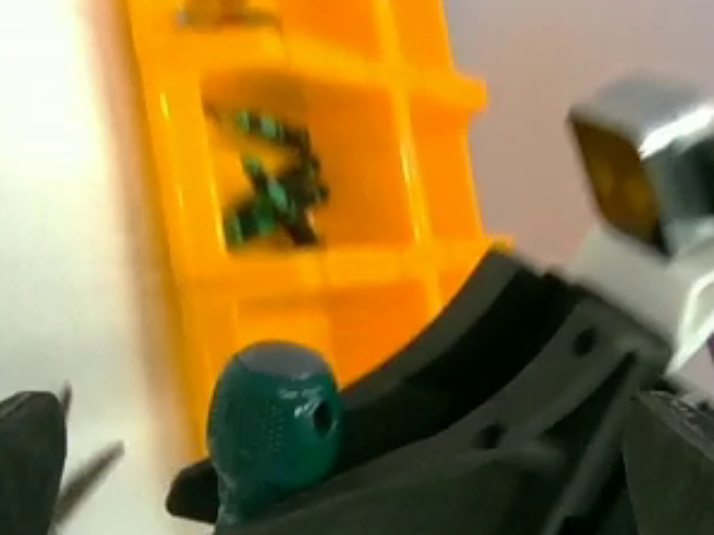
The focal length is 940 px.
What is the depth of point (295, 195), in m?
0.608
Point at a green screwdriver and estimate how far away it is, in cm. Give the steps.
Position in the image: (274, 425)
Edge pixels: (263, 343), (285, 497)
Span in the image = sqrt((285 - 263)^2 + (497 - 343)^2) = 156 px
True span ≈ 3.9 cm
Distance from the camera = focal length * true span / span in the image = 940 * 3.9 / 156 = 23.5 cm
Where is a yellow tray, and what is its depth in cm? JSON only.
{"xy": [168, 200], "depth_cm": 49.1}
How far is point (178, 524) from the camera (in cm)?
49.9
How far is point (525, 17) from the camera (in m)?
0.820
